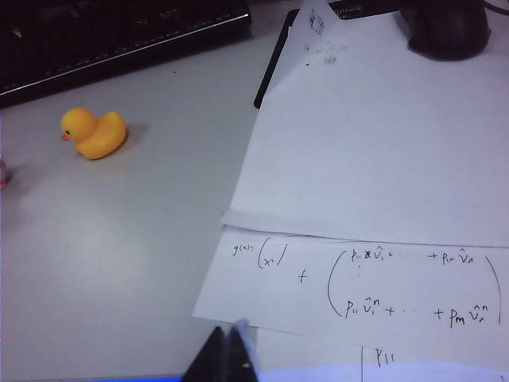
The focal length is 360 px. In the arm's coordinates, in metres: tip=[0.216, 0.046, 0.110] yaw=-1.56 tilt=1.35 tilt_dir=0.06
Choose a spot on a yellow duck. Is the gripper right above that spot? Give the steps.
Yellow duck: pixel (94, 133)
Where the gripper would land: below the image
Gap right in the image ≈ -0.160 m
Gap up in the image ≈ 0.219 m
Image right, in the arm's axes = (cos(yaw), sin(yaw)) = (cos(-1.56), sin(-1.56)) = (0.011, -1.000)
Image up, in the arm's axes = (-sin(yaw), cos(yaw)) = (1.000, 0.011)
Move = gap right * image right + gap up * image up = -0.160 * (0.011, -1.000) + 0.219 * (1.000, 0.011) = (0.217, 0.162) m
New position = tip + move = (0.216, 0.046) + (0.217, 0.162) = (0.433, 0.208) m
Distance to move = sqrt(0.217^2 + 0.162^2) = 0.271 m
Lined up (within 0.02 m)? 0.271 >= 0.02, so no
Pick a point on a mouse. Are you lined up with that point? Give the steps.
Mouse: pixel (445, 28)
Where the gripper would land: below the image
Gap right in the image ≈ 0.154 m
Gap up in the image ≈ 0.283 m
Image right, in the arm's axes = (cos(yaw), sin(yaw)) = (cos(-1.56), sin(-1.56)) = (0.011, -1.000)
Image up, in the arm's axes = (-sin(yaw), cos(yaw)) = (1.000, 0.011)
Move = gap right * image right + gap up * image up = 0.154 * (0.011, -1.000) + 0.283 * (1.000, 0.011) = (0.285, -0.151) m
New position = tip + move = (0.216, 0.046) + (0.285, -0.151) = (0.501, -0.105) m
Distance to move = sqrt(0.285^2 + (-0.151)^2) = 0.323 m
Lined up (within 0.02 m)? 0.323 >= 0.02, so no
